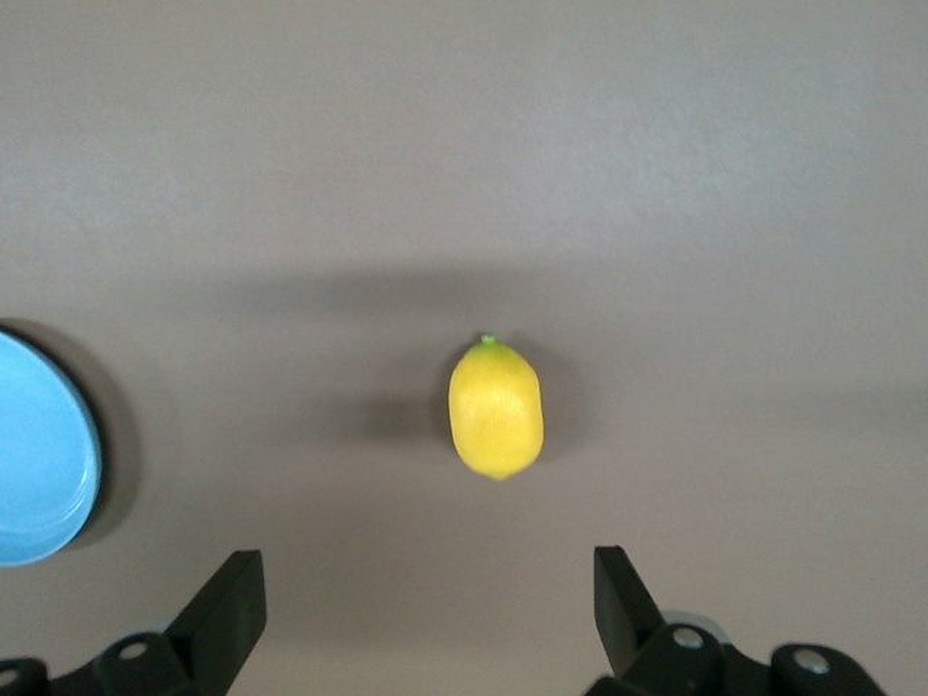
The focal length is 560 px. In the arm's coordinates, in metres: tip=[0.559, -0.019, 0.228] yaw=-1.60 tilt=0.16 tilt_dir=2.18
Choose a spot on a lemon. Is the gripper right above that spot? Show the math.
Lemon: pixel (496, 408)
Spot straight below the gripper: (484, 387)
Error right in the picture ≈ 0.007 m
Error up in the picture ≈ -0.012 m
Picture right, in the arm's axes = (cos(yaw), sin(yaw)) = (cos(-1.60), sin(-1.60)) = (-0.029, -1.000)
Picture up, in the arm's axes = (-sin(yaw), cos(yaw)) = (1.000, -0.029)
Move = error right × picture right + error up × picture up = 0.007 × (-0.029, -1.000) + (-0.012) × (1.000, -0.029) = (-0.012, -0.007) m
Goal = tip + move = (0.559, -0.019) + (-0.012, -0.007) = (0.547, -0.026) m
Distance to move = √((-0.012)² + (-0.007)²) = 0.014 m
Lined up (within 0.02 m)? 0.014 < 0.02, so yes
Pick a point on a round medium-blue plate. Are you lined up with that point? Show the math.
Round medium-blue plate: pixel (39, 467)
Spot straight below the gripper: (484, 387)
Error right in the picture ≈ -0.356 m
Error up in the picture ≈ -0.087 m
Picture right, in the arm's axes = (cos(yaw), sin(yaw)) = (cos(-1.60), sin(-1.60)) = (-0.029, -1.000)
Picture up, in the arm's axes = (-sin(yaw), cos(yaw)) = (1.000, -0.029)
Move = error right × picture right + error up × picture up = -0.356 × (-0.029, -1.000) + (-0.087) × (1.000, -0.029) = (-0.077, 0.359) m
Goal = tip + move = (0.559, -0.019) + (-0.077, 0.359) = (0.482, 0.340) m
Distance to move = √((-0.077)² + 0.359²) = 0.367 m
Lined up (within 0.02 m)? 0.367 ≥ 0.02, so no
